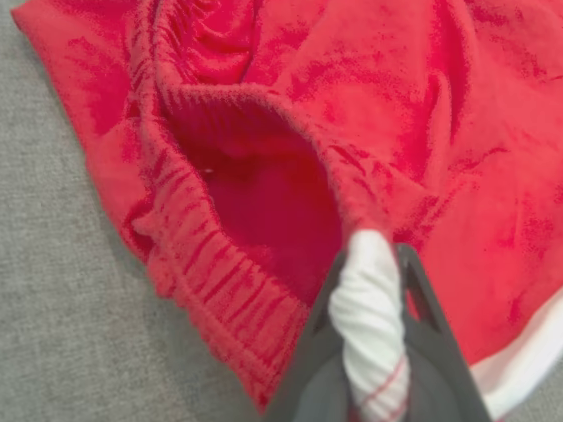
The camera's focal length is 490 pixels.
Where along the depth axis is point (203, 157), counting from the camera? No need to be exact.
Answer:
15 centimeters
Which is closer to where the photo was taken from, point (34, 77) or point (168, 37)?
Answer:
Point (168, 37)
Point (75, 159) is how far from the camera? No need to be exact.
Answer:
16 centimeters
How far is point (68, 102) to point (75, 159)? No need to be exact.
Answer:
2 centimeters
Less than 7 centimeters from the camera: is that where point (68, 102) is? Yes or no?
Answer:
No
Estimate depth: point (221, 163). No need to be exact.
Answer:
15 centimeters
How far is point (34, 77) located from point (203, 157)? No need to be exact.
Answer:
7 centimeters
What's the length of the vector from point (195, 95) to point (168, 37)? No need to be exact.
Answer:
3 centimeters
